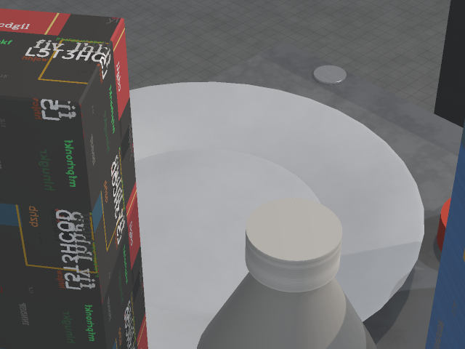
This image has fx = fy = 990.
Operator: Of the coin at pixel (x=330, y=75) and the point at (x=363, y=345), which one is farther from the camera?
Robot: The coin at pixel (x=330, y=75)
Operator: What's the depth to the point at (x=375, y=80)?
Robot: 229.5cm
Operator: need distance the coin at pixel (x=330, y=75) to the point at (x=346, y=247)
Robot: 20.1cm
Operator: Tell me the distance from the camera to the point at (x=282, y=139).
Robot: 66.3cm
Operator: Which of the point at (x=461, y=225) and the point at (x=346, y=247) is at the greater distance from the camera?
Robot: The point at (x=346, y=247)
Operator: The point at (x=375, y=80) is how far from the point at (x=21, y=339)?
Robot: 196.8cm
